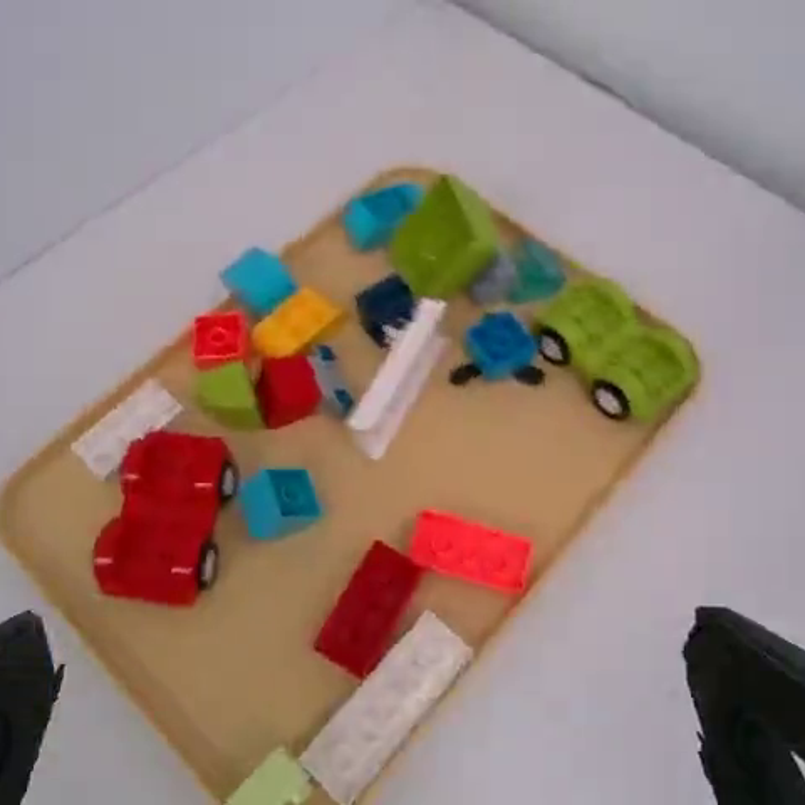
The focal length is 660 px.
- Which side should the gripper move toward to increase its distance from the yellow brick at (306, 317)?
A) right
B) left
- A
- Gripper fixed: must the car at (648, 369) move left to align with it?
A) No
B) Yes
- B
